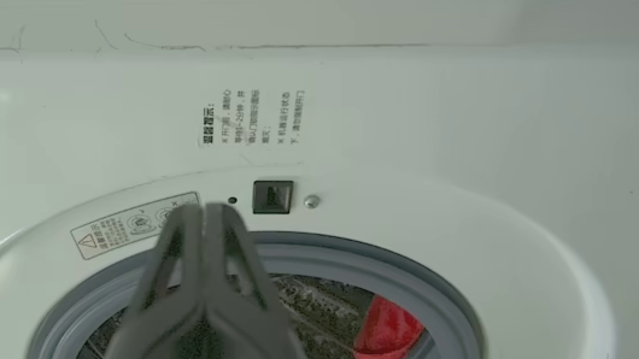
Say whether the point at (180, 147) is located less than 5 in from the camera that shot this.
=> No.
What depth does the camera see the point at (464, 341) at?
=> Close to 438 mm.
